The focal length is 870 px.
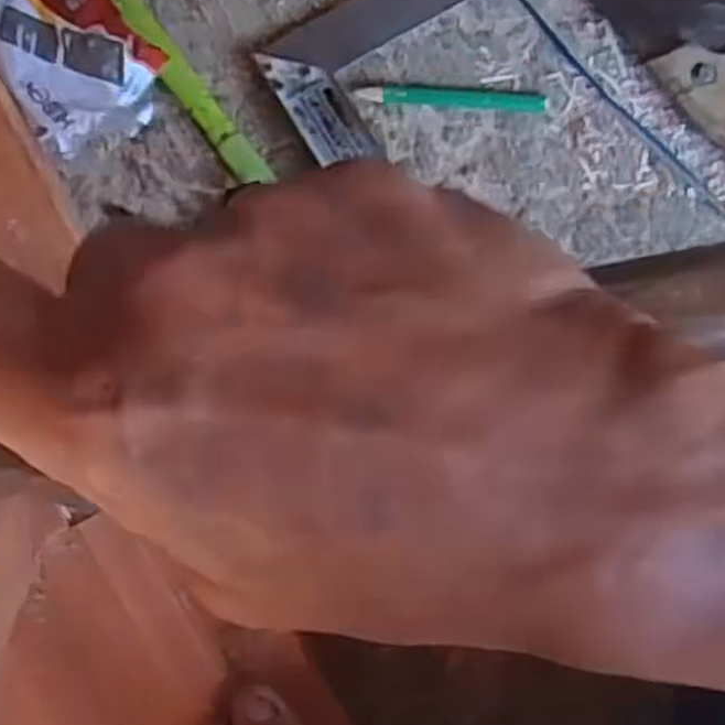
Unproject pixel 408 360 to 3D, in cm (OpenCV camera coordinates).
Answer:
(0.8, 0.0, 14.4)

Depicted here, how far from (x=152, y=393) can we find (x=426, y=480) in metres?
0.047

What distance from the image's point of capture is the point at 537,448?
14.1 centimetres

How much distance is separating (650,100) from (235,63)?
0.919 feet

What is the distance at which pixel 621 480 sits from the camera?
0.140 m

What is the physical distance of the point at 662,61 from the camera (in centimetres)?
58.9

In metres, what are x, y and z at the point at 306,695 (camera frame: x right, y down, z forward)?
(-0.031, 0.188, 0.480)

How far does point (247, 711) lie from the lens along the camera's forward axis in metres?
0.456

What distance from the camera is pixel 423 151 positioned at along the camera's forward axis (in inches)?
23.53

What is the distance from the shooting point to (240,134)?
1.913 feet

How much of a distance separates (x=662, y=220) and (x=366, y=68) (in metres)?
0.224

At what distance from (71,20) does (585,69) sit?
1.104 feet

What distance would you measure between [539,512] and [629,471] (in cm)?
1.7

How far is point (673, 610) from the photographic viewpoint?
0.140 metres

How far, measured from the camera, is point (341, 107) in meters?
0.579

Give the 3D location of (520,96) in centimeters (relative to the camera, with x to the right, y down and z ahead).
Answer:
(10.6, -17.5, 59.3)

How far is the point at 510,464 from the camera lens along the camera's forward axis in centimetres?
14.1
